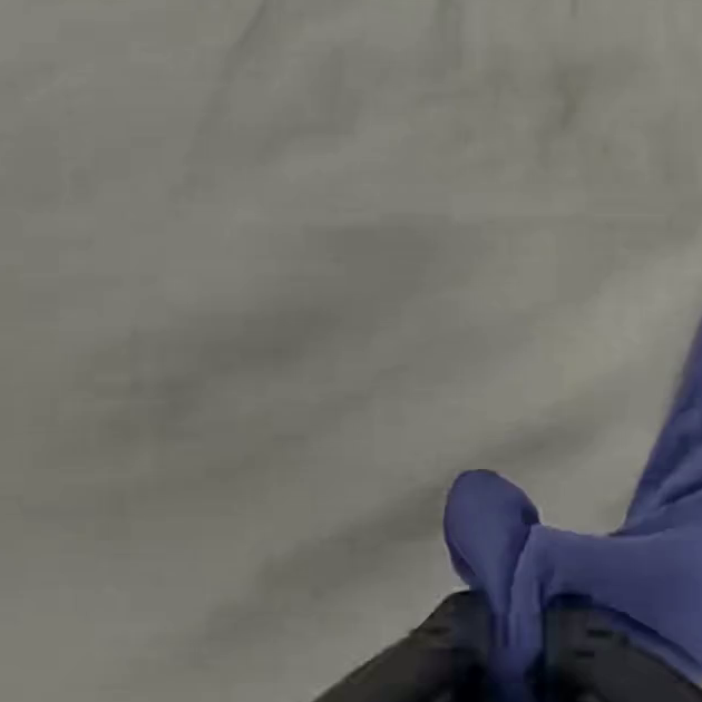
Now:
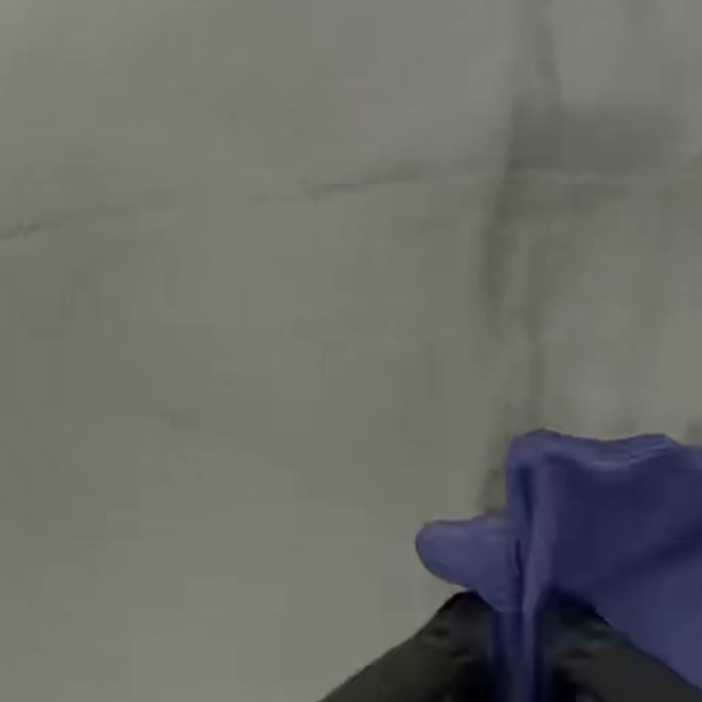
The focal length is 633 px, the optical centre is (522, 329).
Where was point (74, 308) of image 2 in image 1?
[26, 17]
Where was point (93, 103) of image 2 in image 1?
out of view
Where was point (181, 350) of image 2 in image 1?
[87, 19]
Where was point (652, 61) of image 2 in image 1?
out of view
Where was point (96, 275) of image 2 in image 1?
[41, 5]
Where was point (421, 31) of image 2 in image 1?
out of view
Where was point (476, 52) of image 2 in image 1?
out of view
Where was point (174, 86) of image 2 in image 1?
out of view
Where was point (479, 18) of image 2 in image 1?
out of view
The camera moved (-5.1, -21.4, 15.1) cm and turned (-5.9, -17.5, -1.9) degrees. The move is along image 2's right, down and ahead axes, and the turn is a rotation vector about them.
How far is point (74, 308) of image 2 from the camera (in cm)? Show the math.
Same point in image 1: (26, 17)
Lens distortion: too large to triangulate
Depth by eye ≈ 16.9 cm
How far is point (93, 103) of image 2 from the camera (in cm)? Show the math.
Same point in image 1: out of view, so can't triangulate
Depth by eye ≈ 20.7 cm
